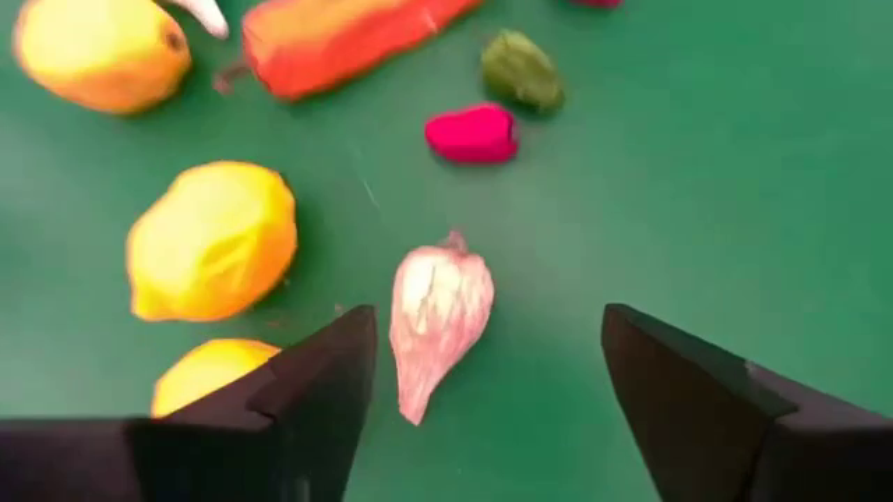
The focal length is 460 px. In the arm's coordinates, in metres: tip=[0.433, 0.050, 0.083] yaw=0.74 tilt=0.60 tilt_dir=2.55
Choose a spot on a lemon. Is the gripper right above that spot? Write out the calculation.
Lemon: pixel (212, 239)
Where the gripper would land: (500, 336)
Error right in the picture ≈ -0.098 m
Error up in the picture ≈ 0.032 m
Picture right, in the arm's axes = (cos(yaw), sin(yaw)) = (cos(0.74), sin(0.74)) = (0.738, 0.674)
Picture up, in the arm's axes = (-sin(yaw), cos(yaw)) = (-0.674, 0.738)
Move = error right * picture right + error up * picture up = -0.098 * (0.738, 0.674) + 0.032 * (-0.674, 0.738) = (-0.094, -0.042) m
Goal = tip + move = (0.433, 0.050) + (-0.094, -0.042) = (0.339, 0.008) m
Distance to move = sqrt((-0.094)^2 + (-0.042)^2) = 0.103 m
Lined up (within 0.02 m)? 0.103 >= 0.02, so no
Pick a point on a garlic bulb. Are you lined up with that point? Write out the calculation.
Garlic bulb: pixel (441, 304)
Where the gripper would land: (500, 336)
Error right in the picture ≈ -0.018 m
Error up in the picture ≈ 0.010 m
Picture right, in the arm's axes = (cos(yaw), sin(yaw)) = (cos(0.74), sin(0.74)) = (0.738, 0.674)
Picture up, in the arm's axes = (-sin(yaw), cos(yaw)) = (-0.674, 0.738)
Move = error right * picture right + error up * picture up = -0.018 * (0.738, 0.674) + 0.010 * (-0.674, 0.738) = (-0.020, -0.005) m
Goal = tip + move = (0.433, 0.050) + (-0.020, -0.005) = (0.413, 0.045) m
Distance to move = sqrt((-0.020)^2 + (-0.005)^2) = 0.021 m
Lined up (within 0.02 m)? 0.021 >= 0.02, so no
